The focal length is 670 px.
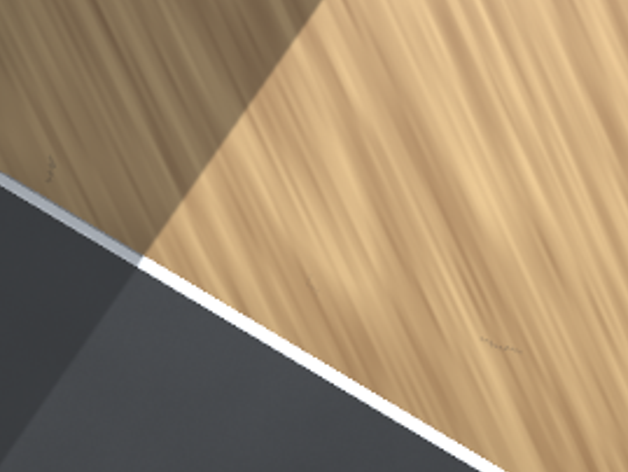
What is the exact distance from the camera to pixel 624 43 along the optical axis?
0.534 feet

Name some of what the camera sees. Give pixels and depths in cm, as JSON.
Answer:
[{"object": "phone", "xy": [159, 449], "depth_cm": 13.9}]

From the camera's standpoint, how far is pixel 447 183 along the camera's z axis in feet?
0.51

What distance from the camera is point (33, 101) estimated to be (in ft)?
0.45

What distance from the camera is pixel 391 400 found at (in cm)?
15.7

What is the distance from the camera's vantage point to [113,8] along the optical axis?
14.0cm

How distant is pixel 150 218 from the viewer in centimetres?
14.4

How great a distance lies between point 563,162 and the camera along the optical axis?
16.2 centimetres

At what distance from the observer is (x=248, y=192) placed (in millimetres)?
148
